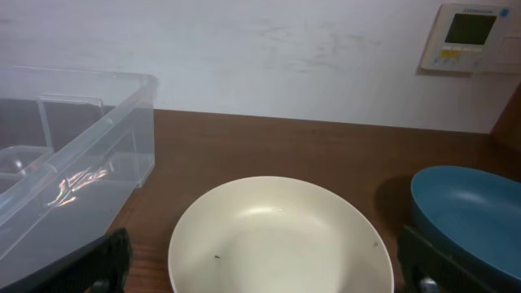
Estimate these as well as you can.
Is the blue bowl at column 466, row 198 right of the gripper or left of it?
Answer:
right
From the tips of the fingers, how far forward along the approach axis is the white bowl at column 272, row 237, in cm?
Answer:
approx. 16.4 cm
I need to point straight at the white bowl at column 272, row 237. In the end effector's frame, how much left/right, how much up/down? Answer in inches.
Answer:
0.6 in right, 6.1 in down
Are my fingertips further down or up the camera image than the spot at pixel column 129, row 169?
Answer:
down
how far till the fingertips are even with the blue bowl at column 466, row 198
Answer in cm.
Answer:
approx. 25.2 cm
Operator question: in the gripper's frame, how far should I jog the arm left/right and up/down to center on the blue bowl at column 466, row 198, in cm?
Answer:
30.8 cm right, 16.3 cm down
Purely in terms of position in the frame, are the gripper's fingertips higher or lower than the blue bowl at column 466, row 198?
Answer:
lower
